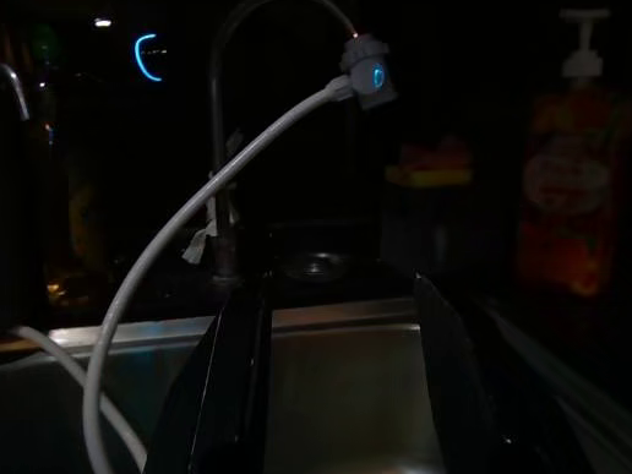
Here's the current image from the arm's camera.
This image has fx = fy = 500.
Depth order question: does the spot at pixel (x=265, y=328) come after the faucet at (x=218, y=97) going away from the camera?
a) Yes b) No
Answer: b) No
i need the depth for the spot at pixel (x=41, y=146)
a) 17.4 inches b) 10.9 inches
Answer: a) 17.4 inches
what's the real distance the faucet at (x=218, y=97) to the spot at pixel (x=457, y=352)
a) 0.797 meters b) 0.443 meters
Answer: b) 0.443 meters
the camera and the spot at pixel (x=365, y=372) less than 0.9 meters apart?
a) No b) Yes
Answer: b) Yes
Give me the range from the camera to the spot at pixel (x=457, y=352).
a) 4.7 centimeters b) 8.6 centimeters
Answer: b) 8.6 centimeters
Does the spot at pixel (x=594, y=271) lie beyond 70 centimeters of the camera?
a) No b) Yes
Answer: a) No
